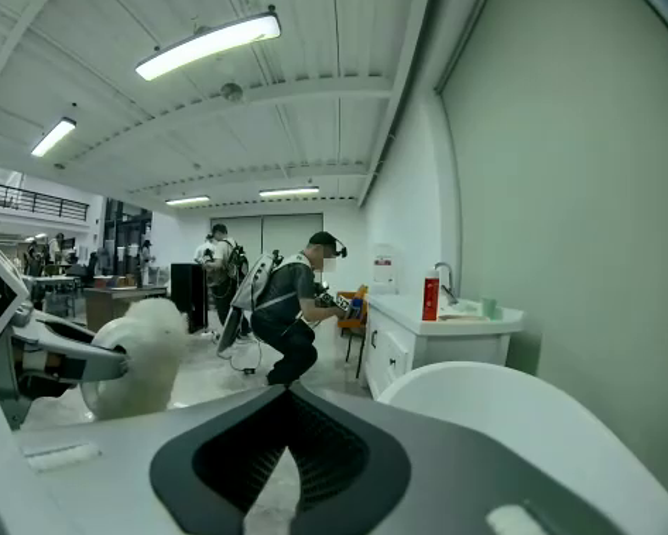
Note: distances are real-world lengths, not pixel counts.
[INFO] line length the point at (359, 130) to the point at (446, 215): 1.90 m
[INFO] range to the point at (188, 380): 1.34 m
[INFO] real distance the point at (335, 137) to the point at (390, 191): 1.06 m
[INFO] additional distance the point at (295, 178) beyond the point at (359, 130): 1.17 m
[INFO] sensor-to-point at (218, 270) distance: 2.32 m
[INFO] lens-to-point at (390, 191) distance: 2.79 m
[INFO] depth of the point at (335, 137): 2.78 m
[INFO] camera range to the point at (446, 215): 1.48 m
